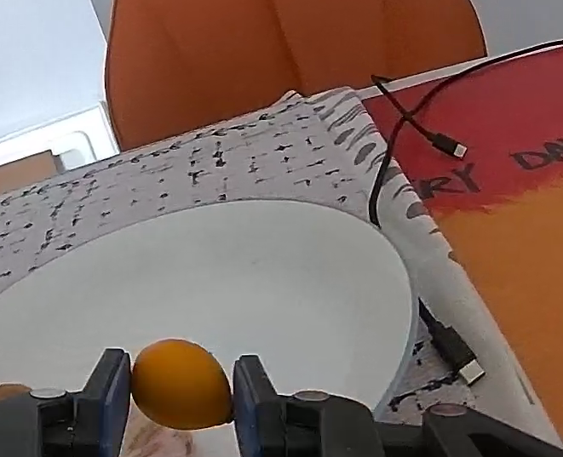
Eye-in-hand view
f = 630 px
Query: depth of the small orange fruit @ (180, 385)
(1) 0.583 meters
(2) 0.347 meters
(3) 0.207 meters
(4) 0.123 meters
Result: 4
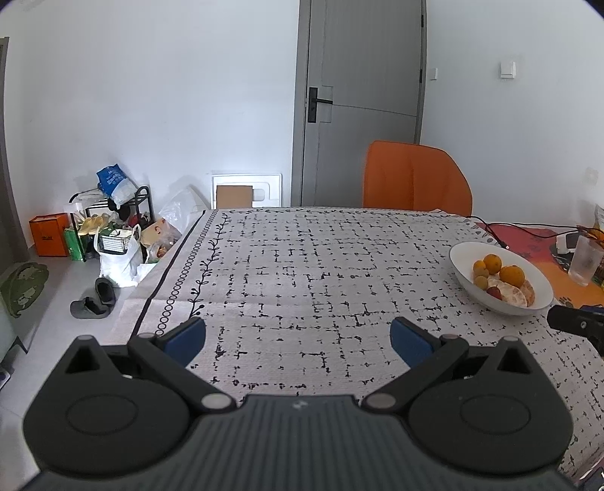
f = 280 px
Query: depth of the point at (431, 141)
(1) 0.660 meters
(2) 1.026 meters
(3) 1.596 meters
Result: 3
